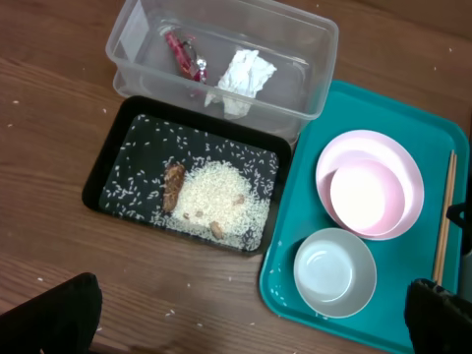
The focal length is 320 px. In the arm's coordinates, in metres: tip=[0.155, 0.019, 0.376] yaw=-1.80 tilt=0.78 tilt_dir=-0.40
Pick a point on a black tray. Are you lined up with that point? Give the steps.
Black tray: pixel (178, 134)
Going straight down, the gripper lands at: (209, 281)
Gap right in the image ≈ -0.061 m
Gap up in the image ≈ 0.225 m
Image right, in the arm's axes = (cos(yaw), sin(yaw)) = (cos(-1.80), sin(-1.80)) = (-0.227, -0.974)
Image up, in the arm's axes = (-sin(yaw), cos(yaw)) = (0.974, -0.227)
Move = gap right × image right + gap up × image up = -0.061 × (-0.227, -0.974) + 0.225 × (0.974, -0.227) = (0.233, 0.008) m
New position = tip + move = (0.155, 0.019) + (0.233, 0.008) = (0.388, 0.027) m
Length of the move = √(0.233² + 0.008²) = 0.233 m
Lined up (within 0.02 m)? 0.233 ≥ 0.02, so no
